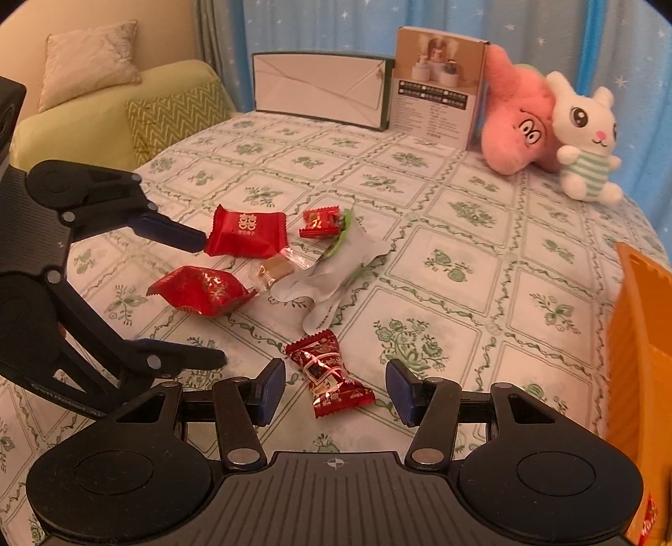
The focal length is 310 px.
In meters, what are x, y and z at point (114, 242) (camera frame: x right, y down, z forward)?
(-0.227, -0.050, 0.264)

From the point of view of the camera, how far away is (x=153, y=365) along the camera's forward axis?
4.88 inches

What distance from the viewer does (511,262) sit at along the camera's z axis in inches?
9.57

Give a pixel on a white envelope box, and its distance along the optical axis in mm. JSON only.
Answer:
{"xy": [321, 92], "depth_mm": 449}

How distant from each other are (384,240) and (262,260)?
101 millimetres

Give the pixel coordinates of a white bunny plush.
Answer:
(586, 139)

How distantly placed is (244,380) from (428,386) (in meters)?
0.06

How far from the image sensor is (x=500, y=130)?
347mm

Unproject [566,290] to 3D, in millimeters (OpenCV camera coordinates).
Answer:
(202, 0, 220)

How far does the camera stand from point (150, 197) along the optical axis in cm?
32.0

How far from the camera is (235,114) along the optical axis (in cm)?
109.6

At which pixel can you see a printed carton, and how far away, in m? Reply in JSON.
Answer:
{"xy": [437, 92], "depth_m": 0.379}

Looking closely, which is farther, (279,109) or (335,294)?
(279,109)

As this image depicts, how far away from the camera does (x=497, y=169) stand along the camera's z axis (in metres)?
0.35

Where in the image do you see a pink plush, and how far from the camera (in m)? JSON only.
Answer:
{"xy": [514, 125], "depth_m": 0.342}

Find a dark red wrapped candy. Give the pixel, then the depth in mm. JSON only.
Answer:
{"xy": [330, 373], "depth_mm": 160}

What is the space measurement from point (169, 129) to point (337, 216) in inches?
40.63

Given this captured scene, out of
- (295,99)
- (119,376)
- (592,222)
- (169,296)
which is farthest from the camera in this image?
(295,99)

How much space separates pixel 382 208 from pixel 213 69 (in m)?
1.40

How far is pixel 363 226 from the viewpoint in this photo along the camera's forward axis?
0.27 meters

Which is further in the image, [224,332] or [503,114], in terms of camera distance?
[503,114]

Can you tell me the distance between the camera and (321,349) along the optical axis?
0.17 metres
